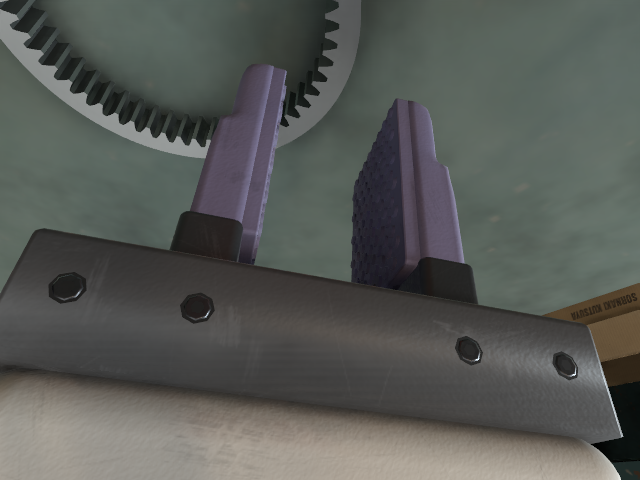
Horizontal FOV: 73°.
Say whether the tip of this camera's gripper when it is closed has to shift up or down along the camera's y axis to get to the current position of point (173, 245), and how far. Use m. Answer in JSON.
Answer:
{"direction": "down", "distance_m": 0.032}

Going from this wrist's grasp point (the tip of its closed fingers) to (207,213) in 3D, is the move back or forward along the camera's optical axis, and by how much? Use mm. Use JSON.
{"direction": "back", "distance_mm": 48}

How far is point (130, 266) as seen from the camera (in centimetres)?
6.4

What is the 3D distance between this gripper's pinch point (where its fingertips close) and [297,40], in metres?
0.048

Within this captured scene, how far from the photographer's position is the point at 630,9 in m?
0.138

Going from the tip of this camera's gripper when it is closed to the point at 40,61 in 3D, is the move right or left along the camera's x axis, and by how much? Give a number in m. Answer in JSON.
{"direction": "left", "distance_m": 0.100}

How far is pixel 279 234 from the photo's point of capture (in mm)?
254

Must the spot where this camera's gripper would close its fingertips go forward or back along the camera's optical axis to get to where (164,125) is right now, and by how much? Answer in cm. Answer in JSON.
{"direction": "forward", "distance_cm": 4.9}

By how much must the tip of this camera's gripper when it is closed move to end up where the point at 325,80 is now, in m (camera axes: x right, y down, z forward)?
(0.000, -0.025, 0.023)

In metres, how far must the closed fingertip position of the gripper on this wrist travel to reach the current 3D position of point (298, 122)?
0.042

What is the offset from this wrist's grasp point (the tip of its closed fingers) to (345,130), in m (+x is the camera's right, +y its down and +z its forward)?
(0.010, -0.016, 0.058)

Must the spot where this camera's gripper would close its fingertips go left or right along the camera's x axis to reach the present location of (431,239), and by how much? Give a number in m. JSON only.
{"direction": "right", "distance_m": 0.022}

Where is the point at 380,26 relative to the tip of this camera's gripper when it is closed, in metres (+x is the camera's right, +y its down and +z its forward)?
(0.019, -0.042, 0.020)

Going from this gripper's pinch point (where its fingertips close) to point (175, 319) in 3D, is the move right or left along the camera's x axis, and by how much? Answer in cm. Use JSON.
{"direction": "left", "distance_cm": 2.2}

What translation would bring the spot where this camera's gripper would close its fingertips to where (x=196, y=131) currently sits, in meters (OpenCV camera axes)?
(-0.053, -0.014, 0.051)

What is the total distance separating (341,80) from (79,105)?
10.1cm

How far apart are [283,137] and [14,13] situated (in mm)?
95

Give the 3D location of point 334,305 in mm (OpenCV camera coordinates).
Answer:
(2, 10, 68)

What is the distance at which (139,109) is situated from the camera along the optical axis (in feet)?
0.574
